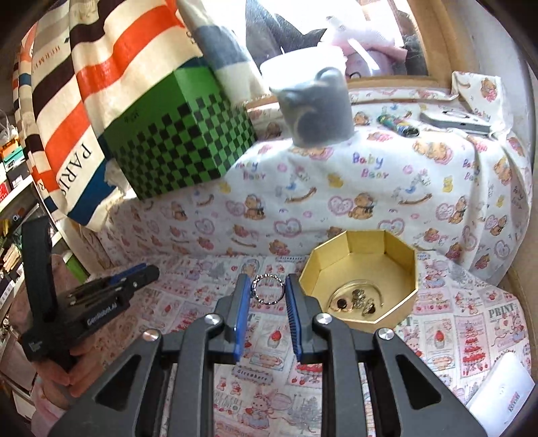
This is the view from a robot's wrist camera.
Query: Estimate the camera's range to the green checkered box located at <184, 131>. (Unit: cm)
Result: 18.8 cm.
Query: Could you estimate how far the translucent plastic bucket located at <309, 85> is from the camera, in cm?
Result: 16.1 cm.
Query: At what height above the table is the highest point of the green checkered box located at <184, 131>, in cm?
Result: 26.2 cm.
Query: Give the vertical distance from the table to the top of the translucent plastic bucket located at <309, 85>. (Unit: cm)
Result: 24.2 cm.
